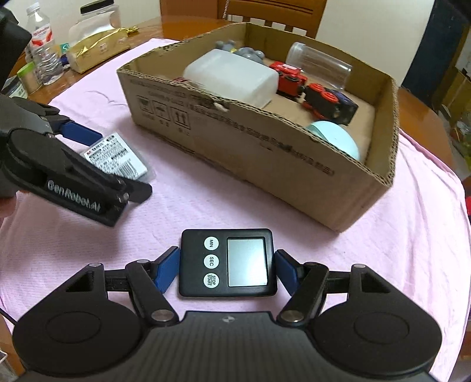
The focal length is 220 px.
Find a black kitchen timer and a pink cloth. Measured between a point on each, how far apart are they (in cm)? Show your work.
Black kitchen timer: pixel (228, 262), depth ~ 14.2 cm
Pink cloth: pixel (205, 205), depth ~ 18.2 cm
Gap in the image plane ~ 4.1 cm
Depth gap = 18.2 - 14.2 = 4.0 cm
Distance = sqrt(gap in the image plane**2 + depth gap**2) = sqrt(4.1**2 + 4.0**2) = 5.7 cm
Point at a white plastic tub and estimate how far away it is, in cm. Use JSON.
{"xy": [232, 76], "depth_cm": 18.8}
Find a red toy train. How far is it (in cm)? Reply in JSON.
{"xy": [290, 78], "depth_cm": 21.7}
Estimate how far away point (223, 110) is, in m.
0.136
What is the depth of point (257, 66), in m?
0.192
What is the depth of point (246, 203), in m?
0.184
